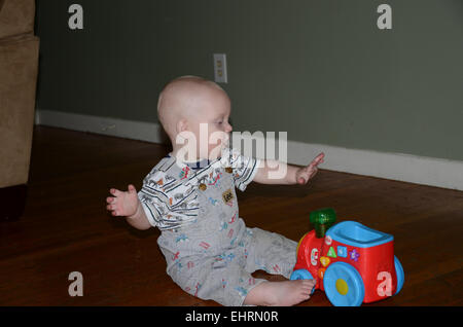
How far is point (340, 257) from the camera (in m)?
1.169
